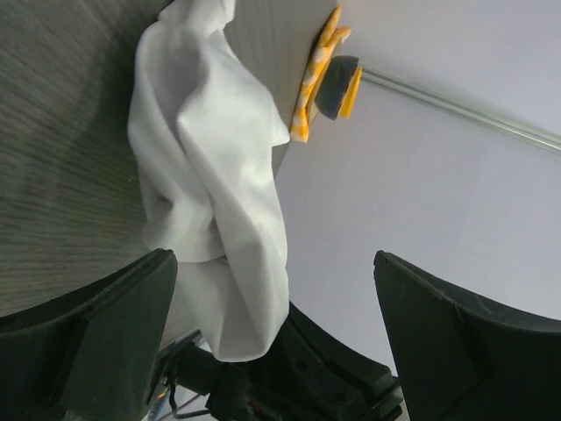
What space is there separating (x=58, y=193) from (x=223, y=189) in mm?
76

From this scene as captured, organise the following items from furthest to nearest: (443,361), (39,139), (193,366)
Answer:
(193,366) > (39,139) > (443,361)

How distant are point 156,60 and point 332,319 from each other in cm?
76.7

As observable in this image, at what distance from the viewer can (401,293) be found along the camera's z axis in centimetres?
11.4

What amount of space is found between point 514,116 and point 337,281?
0.624 metres

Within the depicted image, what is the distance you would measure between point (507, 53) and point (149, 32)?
793mm

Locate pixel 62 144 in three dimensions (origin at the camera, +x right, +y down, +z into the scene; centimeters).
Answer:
(-9.5, -3.0, 14.9)

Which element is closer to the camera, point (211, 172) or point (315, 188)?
point (211, 172)

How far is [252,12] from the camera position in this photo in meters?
0.295

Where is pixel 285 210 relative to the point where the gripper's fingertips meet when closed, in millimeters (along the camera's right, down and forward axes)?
(13, -22, 726)

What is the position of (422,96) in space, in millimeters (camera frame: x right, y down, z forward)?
(378, -311, 914)

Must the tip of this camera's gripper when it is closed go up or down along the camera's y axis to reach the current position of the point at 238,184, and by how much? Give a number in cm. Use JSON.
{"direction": "up", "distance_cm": 3.4}

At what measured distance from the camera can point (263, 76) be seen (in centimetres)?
40.8

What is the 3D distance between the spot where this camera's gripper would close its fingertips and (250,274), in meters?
0.057

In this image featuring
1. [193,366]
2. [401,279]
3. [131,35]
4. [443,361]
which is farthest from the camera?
[193,366]

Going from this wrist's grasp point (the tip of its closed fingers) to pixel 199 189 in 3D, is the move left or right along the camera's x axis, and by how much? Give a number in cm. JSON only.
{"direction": "left", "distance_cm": 3.9}

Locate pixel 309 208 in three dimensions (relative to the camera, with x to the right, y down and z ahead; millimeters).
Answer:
(72, -11, 879)

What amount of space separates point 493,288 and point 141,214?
889 mm

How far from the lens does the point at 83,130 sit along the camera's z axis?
0.158 m

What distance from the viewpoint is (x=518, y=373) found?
0.060 metres

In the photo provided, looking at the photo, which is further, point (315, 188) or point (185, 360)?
point (315, 188)

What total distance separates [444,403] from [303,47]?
1.915 feet

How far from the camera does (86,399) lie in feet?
0.261

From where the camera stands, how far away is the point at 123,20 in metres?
0.155

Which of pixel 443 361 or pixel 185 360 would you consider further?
pixel 185 360

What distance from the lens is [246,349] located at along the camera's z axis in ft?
0.676

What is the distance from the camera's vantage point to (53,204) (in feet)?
0.514
